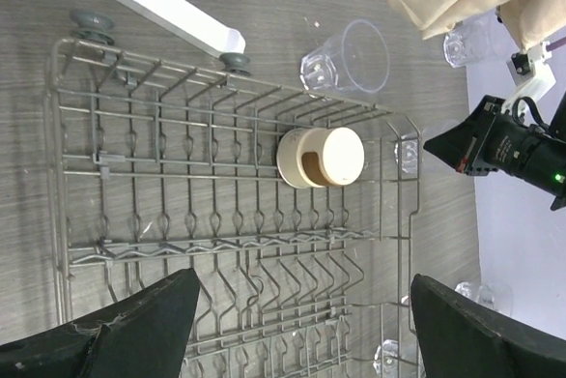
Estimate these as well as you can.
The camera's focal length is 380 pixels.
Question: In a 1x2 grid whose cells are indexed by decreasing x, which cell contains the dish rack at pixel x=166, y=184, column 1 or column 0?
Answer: column 1

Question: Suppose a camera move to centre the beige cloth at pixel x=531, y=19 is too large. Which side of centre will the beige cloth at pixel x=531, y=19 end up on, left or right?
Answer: left

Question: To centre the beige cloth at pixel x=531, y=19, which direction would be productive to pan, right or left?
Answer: right

